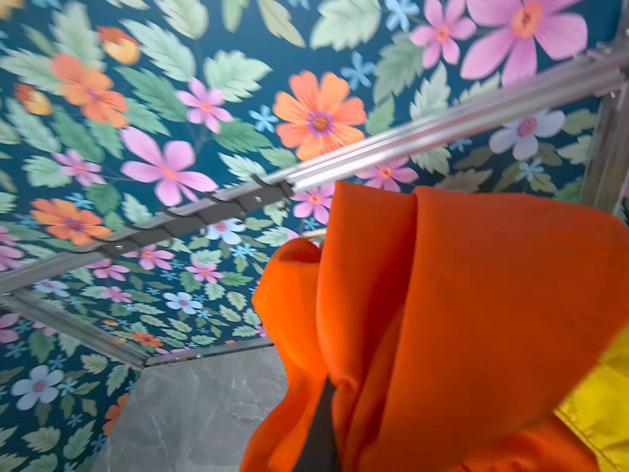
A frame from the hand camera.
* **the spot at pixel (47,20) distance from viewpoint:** 31.5 centimetres
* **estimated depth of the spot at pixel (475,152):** 34.3 centimetres
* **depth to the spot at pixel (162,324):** 79.4 centimetres
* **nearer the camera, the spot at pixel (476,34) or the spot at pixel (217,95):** The spot at pixel (476,34)
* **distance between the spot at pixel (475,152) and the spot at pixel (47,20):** 52.0 centimetres
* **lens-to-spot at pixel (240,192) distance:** 40.6 centimetres
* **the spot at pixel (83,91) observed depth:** 36.5 centimetres
